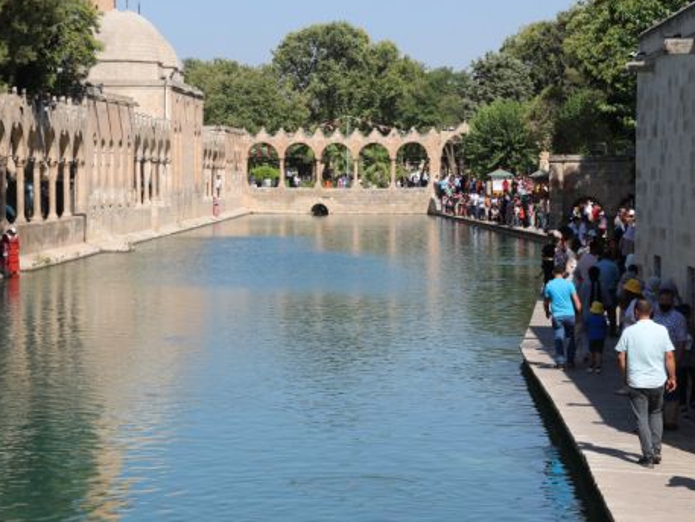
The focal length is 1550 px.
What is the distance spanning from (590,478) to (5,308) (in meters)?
18.0

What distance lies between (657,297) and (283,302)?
16384mm

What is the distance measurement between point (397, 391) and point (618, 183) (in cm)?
3346

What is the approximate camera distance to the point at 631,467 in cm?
1329

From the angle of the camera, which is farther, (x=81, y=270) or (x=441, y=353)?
(x=81, y=270)

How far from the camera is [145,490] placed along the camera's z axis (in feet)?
45.1

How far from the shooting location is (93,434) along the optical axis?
16.5 metres

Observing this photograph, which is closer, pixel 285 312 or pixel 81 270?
pixel 285 312

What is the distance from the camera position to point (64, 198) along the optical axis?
48710mm

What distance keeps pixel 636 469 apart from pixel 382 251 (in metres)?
37.3

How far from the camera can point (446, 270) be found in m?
40.8

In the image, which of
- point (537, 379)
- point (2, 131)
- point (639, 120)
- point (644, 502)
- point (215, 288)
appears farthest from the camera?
point (2, 131)

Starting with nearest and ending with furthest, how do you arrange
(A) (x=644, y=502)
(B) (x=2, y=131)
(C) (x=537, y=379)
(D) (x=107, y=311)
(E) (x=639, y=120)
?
1. (A) (x=644, y=502)
2. (C) (x=537, y=379)
3. (E) (x=639, y=120)
4. (D) (x=107, y=311)
5. (B) (x=2, y=131)

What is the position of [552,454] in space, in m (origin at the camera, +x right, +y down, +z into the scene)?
(2.06, 1.93, 15.54)

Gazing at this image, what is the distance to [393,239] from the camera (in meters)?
59.2

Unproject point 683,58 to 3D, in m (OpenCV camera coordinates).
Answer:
(4.07, -2.45, 18.74)

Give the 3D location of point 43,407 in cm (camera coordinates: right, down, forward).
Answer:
(-353, 170, 1813)

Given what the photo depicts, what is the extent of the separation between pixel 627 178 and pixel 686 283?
32664 millimetres

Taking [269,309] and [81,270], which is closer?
[269,309]

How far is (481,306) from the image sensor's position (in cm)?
3040

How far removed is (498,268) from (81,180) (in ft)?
54.9

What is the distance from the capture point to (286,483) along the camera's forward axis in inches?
556

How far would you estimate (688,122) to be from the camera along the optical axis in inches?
734
